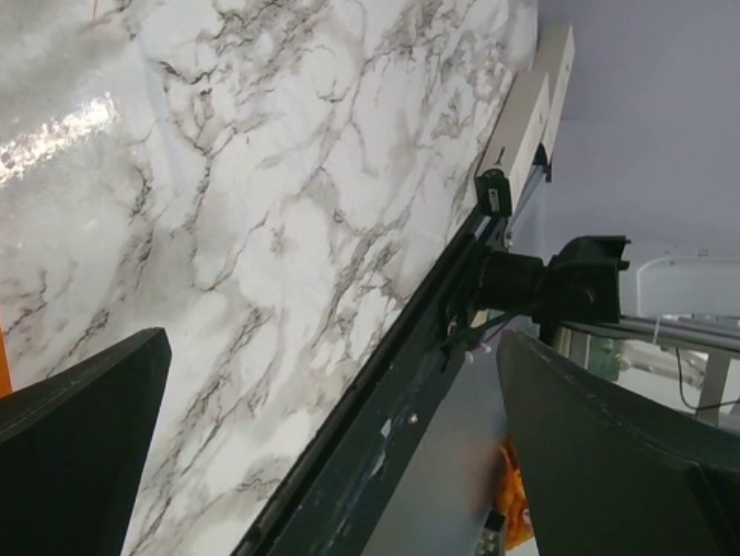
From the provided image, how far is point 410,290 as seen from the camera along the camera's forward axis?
48.5cm

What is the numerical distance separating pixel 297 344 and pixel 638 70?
0.609 meters

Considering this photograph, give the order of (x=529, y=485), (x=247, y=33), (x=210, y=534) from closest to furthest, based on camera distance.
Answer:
(x=529, y=485) → (x=247, y=33) → (x=210, y=534)

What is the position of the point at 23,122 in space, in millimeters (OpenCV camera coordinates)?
(-107, -48, 177)

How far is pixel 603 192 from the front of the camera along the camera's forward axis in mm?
840

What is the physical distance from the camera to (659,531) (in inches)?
2.89

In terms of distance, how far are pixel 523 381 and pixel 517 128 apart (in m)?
0.517

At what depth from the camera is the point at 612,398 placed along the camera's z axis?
0.098 meters

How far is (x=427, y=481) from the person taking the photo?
1.999 feet

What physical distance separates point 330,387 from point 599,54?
579 mm

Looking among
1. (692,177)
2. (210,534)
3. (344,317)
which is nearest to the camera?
(210,534)

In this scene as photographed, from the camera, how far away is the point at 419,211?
0.472 metres

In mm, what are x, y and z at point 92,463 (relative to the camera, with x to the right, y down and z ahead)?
(-51, 34, 107)

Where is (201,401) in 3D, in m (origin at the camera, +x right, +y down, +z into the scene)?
(-0.079, 0.058, 0.276)

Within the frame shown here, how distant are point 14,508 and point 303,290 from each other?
0.844ft

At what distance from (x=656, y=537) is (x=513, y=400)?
6.4 cm

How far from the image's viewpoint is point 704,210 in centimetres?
79.7

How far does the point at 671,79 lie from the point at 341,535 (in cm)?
64.4

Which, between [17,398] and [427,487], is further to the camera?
[427,487]

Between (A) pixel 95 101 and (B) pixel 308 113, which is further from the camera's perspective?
(B) pixel 308 113

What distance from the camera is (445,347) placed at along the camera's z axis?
57.8cm

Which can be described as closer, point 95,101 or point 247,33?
point 95,101

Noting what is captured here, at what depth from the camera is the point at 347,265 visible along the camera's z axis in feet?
1.248
